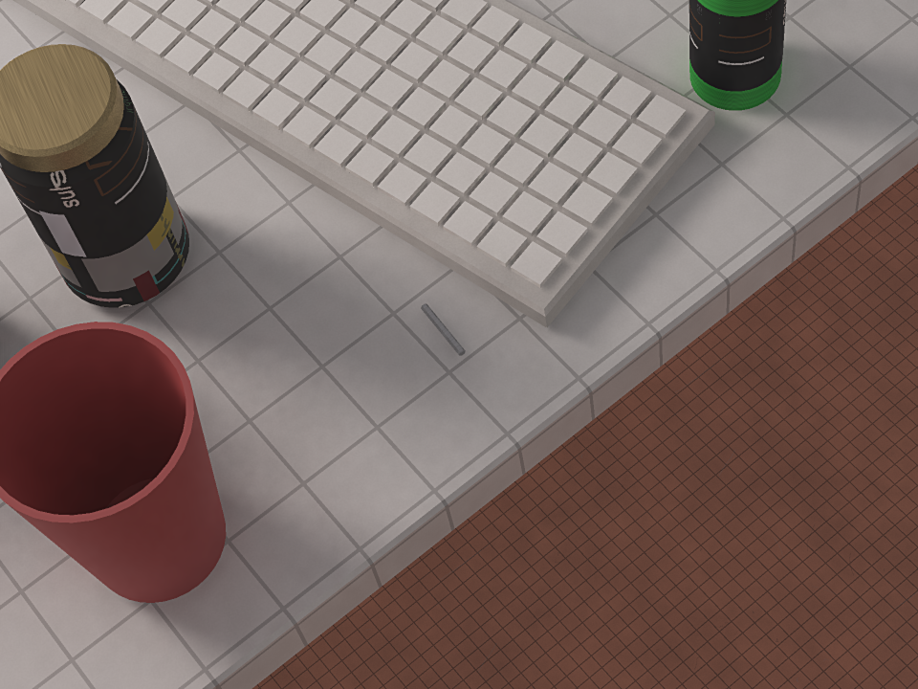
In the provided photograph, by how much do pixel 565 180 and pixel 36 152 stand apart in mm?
235

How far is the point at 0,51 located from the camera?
0.941 meters

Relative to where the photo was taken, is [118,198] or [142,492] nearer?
[142,492]

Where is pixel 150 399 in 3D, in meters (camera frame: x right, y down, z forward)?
(-0.124, 0.022, 0.759)

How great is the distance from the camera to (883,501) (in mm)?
1663

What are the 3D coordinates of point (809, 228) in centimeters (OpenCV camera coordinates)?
(15.8, -5.2, 85.1)

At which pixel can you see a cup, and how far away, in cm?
[103,450], 78.5 cm

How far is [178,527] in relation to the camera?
2.395 ft

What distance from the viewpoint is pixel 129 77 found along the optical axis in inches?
36.38

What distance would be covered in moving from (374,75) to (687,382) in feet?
2.963

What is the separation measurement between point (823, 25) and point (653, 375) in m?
0.873

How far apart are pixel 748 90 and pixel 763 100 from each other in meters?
0.015

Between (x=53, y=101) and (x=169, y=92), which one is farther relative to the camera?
(x=169, y=92)

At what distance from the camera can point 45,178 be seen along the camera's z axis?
0.767 m

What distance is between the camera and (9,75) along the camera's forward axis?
0.773m

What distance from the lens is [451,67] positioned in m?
0.884

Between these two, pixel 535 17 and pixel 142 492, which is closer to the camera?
pixel 142 492

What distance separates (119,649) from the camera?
78.0 cm
